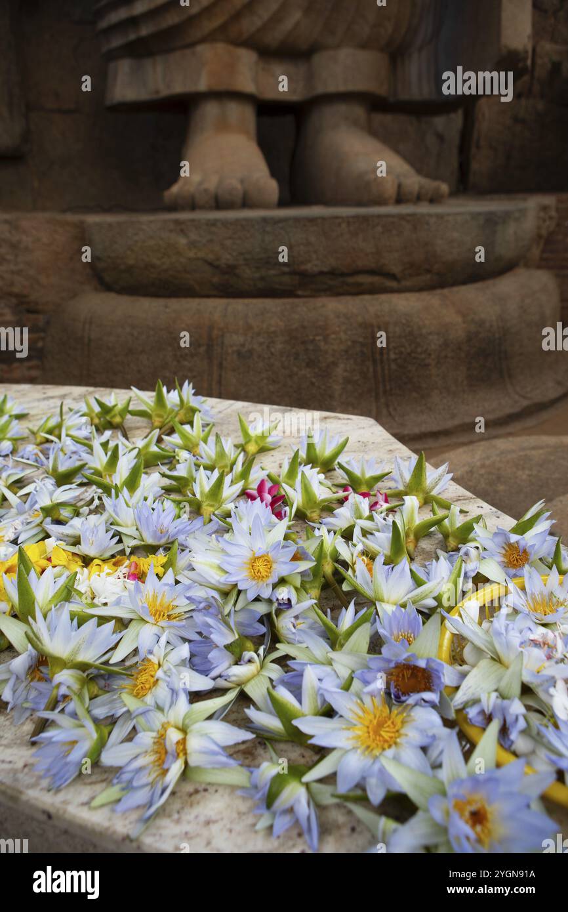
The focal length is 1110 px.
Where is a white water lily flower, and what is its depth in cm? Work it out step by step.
Location: (168, 750)
Endpoints: (116, 806), (216, 701)
Span in the image = sqrt((216 - 116)^2 + (806 - 701)^2) = 145 px
Actual span: about 9.0 cm
Distance from the camera = focal length * actual span / span in the image = 1110 * 9.0 / 145 = 68.9 cm
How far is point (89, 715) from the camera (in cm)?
71.0
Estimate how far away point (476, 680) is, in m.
0.700
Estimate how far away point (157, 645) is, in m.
0.734
